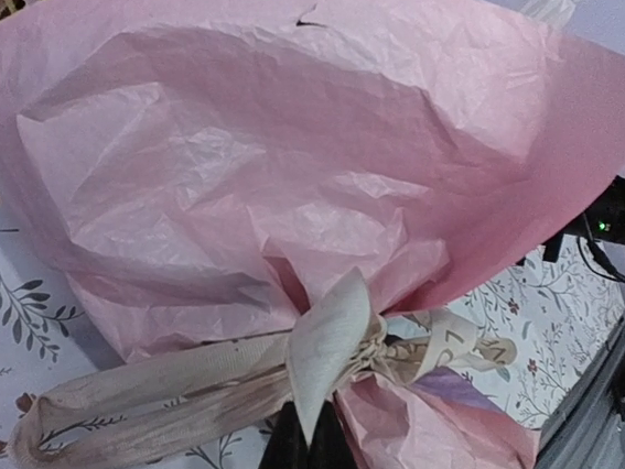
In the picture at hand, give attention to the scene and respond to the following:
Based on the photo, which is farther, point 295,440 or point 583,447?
point 583,447

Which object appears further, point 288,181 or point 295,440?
point 288,181

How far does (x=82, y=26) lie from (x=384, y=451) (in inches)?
6.61

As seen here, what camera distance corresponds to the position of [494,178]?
0.137 m

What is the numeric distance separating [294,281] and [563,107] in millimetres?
127

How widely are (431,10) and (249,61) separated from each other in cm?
6.0

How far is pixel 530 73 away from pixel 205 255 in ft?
0.460

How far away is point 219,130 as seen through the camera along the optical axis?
4.65 inches

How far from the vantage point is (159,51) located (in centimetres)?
9.1

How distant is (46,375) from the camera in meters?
0.128

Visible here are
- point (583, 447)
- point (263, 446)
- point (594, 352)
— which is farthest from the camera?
point (594, 352)

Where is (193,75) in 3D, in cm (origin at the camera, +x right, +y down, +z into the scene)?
(-3.5, -4.7, 10.0)

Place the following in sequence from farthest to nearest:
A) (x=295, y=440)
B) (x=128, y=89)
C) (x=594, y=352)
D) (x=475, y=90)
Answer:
(x=594, y=352) → (x=475, y=90) → (x=128, y=89) → (x=295, y=440)

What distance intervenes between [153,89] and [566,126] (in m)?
0.146

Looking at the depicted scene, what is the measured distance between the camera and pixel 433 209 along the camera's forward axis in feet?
0.494

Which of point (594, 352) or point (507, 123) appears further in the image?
point (594, 352)

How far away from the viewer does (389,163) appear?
0.138 meters

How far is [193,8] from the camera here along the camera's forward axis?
87 mm

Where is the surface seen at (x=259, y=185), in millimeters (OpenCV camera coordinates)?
(-19, -18, 135)

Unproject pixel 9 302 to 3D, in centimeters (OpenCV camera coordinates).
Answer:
(-13.8, 3.2, 13.1)

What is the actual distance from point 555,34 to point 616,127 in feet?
0.138

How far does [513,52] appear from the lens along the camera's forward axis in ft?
0.373

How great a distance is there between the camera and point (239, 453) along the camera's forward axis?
15.8cm
